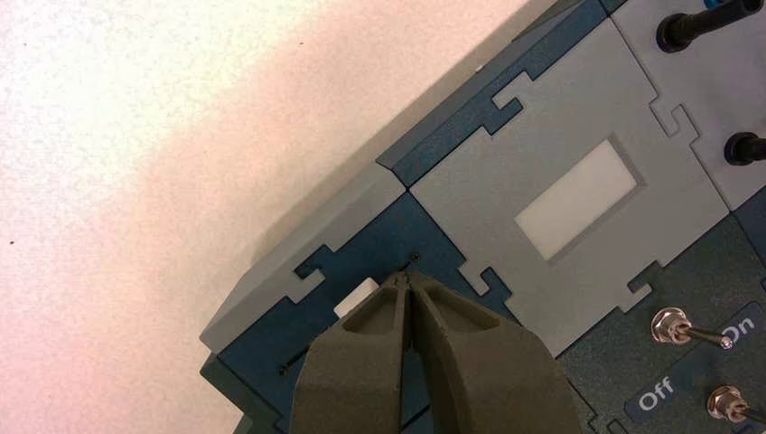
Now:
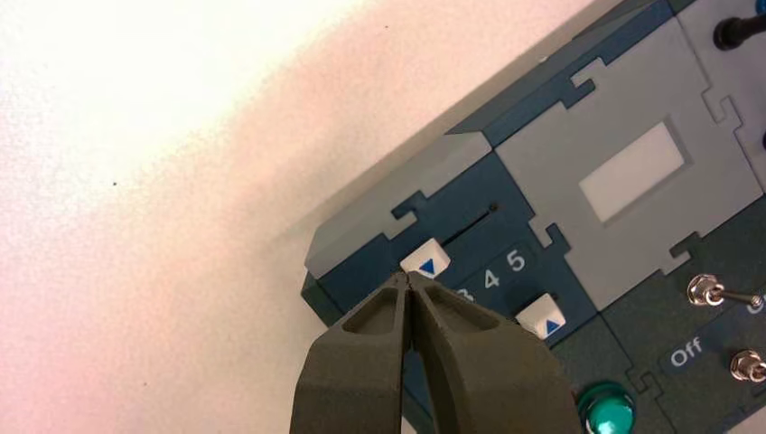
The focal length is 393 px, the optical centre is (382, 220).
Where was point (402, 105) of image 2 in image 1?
[328, 129]
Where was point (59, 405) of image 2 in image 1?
out of view
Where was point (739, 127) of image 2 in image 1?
[696, 139]
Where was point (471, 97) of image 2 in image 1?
[405, 113]
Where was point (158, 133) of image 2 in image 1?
[55, 182]
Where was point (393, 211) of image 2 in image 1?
[296, 270]
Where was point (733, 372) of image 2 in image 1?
[710, 412]
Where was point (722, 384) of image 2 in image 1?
[699, 425]
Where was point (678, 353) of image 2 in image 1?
[647, 396]
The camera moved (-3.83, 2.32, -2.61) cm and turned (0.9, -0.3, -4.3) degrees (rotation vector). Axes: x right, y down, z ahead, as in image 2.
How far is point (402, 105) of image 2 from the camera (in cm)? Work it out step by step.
Same point in image 1: (328, 129)
Lens distortion: small
Corrected for the turn = (328, 129) rotated by (-0.9, 0.3, 4.3) degrees = (337, 132)
Disparity in x = 337 - 402 = -65 px
Pixels from centre = 337 - 382 = -45 px
Depth = (focal length * move right - pixels from centre * move ahead) / disparity = (393 * (-3.83) - (-45) * (-2.61)) / (-65) = (-1505.19 - 117.45) / (-65) = -1622.64 / (-65) = 25.0 cm
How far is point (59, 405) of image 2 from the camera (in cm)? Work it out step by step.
Same point in image 1: out of view, so can't triangulate
Depth by eye ~ 26.8 cm
